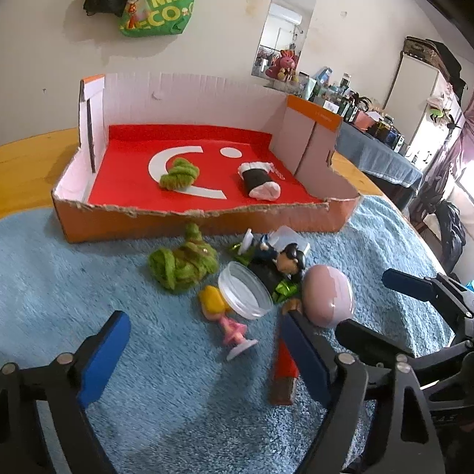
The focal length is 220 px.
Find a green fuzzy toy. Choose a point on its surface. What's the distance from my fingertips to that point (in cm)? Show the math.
Where the fingertips would meet: pixel (205, 311), depth ≈ 13.1 cm
Green fuzzy toy: pixel (179, 269), depth ≈ 13.6 cm
Ahead = object depth - fingertip depth = 13.6 - 13.1 = 0.5 cm
Right of the fingertips ≈ -1.6 cm
Down from the fingertips ≈ -2.5 cm
Distance = sqrt(ahead^2 + right^2 + down^2) = sqrt(0.5^2 + (-1.6)^2 + (-2.5)^2) = 3.0 cm
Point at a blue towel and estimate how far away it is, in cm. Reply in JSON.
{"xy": [15, 293], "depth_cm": 11.8}
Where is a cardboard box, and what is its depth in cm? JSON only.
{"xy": [297, 130], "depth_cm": 27.3}
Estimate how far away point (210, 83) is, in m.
0.250
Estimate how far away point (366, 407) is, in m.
0.103
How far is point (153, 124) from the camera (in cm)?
27.7
